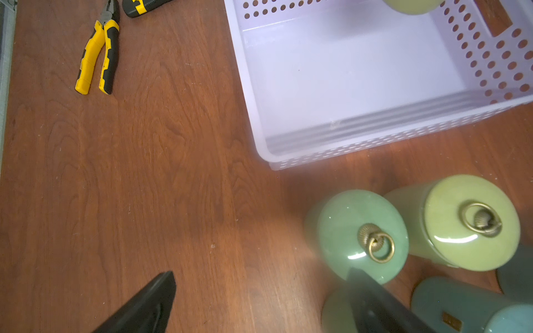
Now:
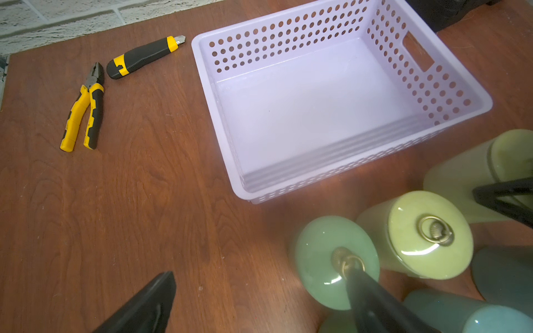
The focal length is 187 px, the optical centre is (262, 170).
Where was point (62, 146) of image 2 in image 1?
[77, 88]
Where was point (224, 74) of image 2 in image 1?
[252, 22]
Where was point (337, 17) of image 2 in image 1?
out of view
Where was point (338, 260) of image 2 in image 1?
[366, 237]
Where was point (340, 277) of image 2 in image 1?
[365, 254]
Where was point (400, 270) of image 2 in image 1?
[427, 255]
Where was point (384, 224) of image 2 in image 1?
[419, 206]
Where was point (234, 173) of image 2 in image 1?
[260, 134]
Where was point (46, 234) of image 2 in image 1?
[64, 175]
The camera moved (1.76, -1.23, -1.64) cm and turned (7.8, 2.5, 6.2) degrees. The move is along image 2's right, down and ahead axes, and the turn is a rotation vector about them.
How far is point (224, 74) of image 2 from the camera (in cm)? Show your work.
In image 1: (252, 22)
Lens distortion: small, but non-square pixels can throw off triangulation
Depth ≈ 35.1 cm
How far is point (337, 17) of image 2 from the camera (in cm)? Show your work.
In image 1: out of view, so can't triangulate
Depth ≈ 33.5 cm
